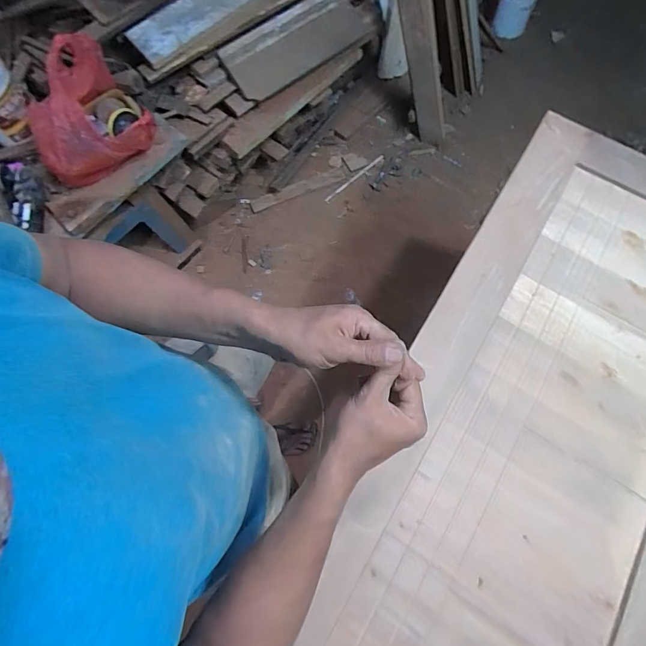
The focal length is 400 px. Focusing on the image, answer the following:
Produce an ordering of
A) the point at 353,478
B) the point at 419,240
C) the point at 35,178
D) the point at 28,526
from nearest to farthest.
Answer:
1. the point at 28,526
2. the point at 353,478
3. the point at 35,178
4. the point at 419,240

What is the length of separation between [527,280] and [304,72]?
44.97 inches

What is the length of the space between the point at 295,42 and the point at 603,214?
1181mm

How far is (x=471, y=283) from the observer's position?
0.755 metres

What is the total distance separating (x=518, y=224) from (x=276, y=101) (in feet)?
3.307

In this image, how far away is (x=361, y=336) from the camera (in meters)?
0.384

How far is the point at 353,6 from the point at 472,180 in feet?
2.672

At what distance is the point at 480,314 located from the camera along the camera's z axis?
2.449 ft

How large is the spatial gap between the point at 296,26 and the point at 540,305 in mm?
1316

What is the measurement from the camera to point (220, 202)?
172.5 cm

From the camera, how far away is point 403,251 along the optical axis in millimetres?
1643

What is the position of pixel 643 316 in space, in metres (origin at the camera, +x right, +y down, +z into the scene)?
(0.605, -0.013, 0.758)

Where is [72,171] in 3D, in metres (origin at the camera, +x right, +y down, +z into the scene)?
(-0.702, -0.426, 1.126)

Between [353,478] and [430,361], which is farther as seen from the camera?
[430,361]

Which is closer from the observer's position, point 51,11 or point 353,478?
point 353,478

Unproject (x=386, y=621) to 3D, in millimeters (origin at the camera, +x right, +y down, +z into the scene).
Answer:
(94, 443, 594)

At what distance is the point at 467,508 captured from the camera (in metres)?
0.646

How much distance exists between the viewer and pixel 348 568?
61.5cm

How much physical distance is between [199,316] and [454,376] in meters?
0.481

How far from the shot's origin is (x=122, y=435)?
0.280m

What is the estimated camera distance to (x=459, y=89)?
6.244ft

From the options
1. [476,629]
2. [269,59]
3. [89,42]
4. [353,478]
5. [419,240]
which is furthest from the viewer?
[419,240]

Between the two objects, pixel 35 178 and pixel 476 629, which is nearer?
pixel 476 629
